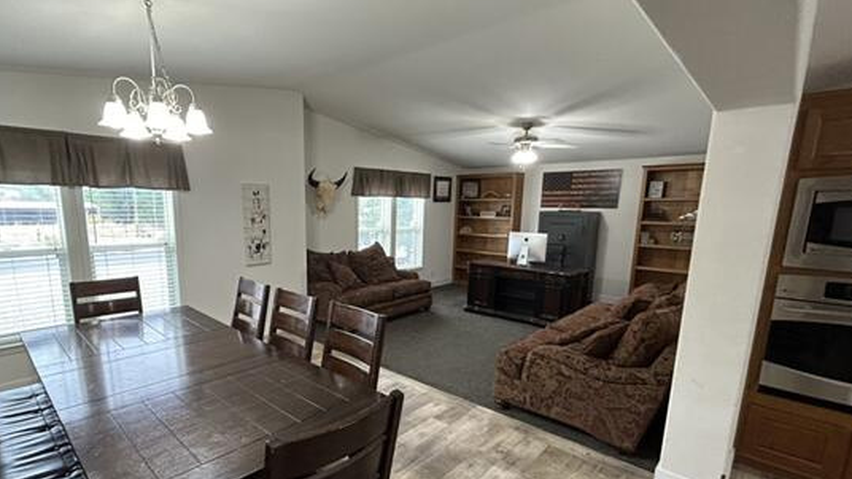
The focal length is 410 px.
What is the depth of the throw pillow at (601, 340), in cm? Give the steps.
Opposite edges: (582, 353), (628, 323)
Actual size ≈ 37.6 cm
Size in the image = √((628 − 582)² + (353 − 323)²) = 55 px
Depth = focal length × actual size ÷ size in the image = 410 × 37.6 ÷ 55 = 280.3 cm
